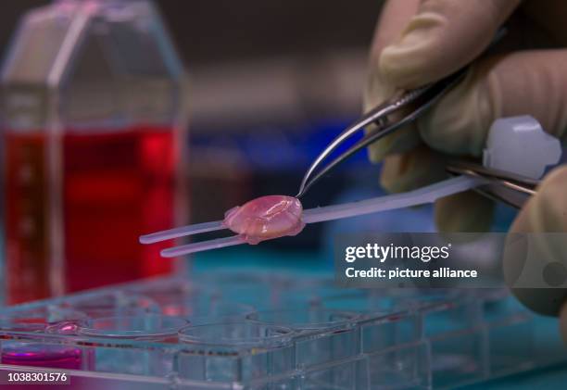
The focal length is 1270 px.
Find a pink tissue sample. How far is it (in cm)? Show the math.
Position in the image: (266, 218)
Endpoints: (224, 223), (301, 213)
Size in pixels = sqrt((301 - 224)**2 + (223 - 213)**2) = 78 px
Real size ~ 1.7 cm
Depth = focal length * real size / size in pixels = 1270 * 1.7 / 78 = 27.7 cm
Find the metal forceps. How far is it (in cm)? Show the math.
Position in the image: (384, 122)
Endpoints: (296, 196), (505, 31)
Size in pixels = sqrt((505 - 296)**2 + (196 - 31)**2) = 266 px
Real size ~ 6.5 cm
Depth = focal length * real size / size in pixels = 1270 * 6.5 / 266 = 31.0 cm
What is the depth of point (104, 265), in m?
0.42
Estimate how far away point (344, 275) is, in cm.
28.1
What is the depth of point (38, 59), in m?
0.43
